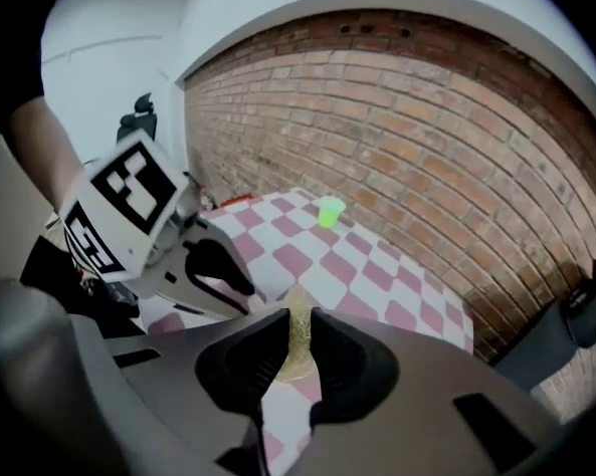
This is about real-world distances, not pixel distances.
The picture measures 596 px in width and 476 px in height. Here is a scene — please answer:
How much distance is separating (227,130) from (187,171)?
1633 millimetres

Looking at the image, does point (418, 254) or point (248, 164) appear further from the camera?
point (248, 164)

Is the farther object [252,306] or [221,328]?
[252,306]

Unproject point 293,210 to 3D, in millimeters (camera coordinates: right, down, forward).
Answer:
(-13, -91, 493)

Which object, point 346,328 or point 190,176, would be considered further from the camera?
point 190,176

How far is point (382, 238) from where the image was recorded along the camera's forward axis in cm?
47.5

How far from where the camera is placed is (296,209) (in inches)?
19.78

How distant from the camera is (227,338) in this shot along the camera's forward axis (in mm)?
58

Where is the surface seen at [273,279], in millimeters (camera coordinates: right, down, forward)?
(-48, 84, 297)

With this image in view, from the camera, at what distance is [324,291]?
0.298m

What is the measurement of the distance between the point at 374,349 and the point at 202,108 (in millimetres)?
1802

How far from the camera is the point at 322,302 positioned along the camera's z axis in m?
0.280

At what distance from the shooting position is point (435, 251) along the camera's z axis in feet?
1.194

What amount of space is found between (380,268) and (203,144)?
5.735 ft

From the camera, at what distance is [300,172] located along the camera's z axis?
0.603 meters

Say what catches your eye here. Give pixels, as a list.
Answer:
- brick wall (428, 137)

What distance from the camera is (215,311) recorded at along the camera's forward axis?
4.74 inches

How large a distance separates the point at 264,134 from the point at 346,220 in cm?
57.4
